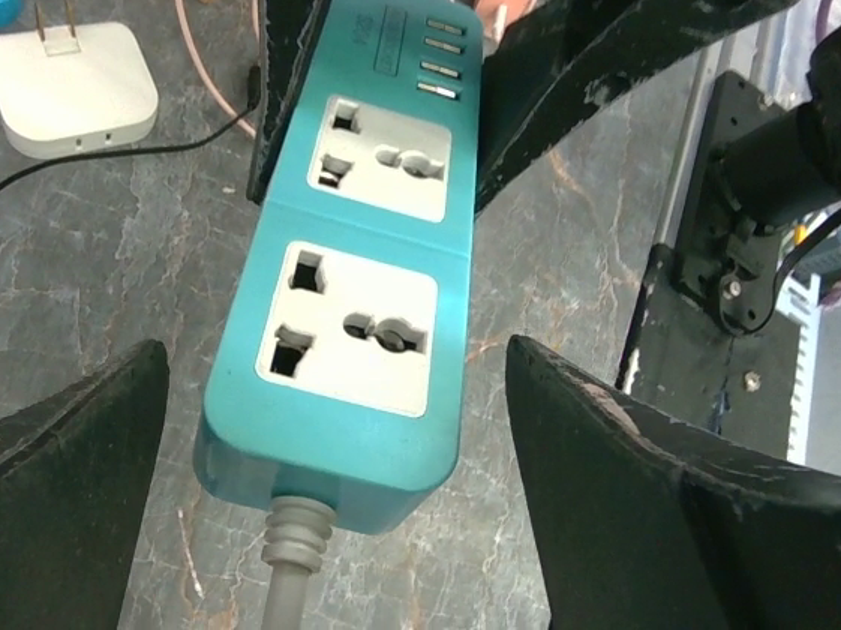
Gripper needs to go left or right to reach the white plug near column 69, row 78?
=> Left
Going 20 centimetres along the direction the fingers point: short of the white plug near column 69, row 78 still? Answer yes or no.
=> No
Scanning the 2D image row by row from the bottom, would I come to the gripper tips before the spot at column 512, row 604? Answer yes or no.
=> No
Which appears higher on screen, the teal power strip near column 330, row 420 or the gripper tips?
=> The gripper tips
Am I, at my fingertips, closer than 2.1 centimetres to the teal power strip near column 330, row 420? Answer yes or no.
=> No
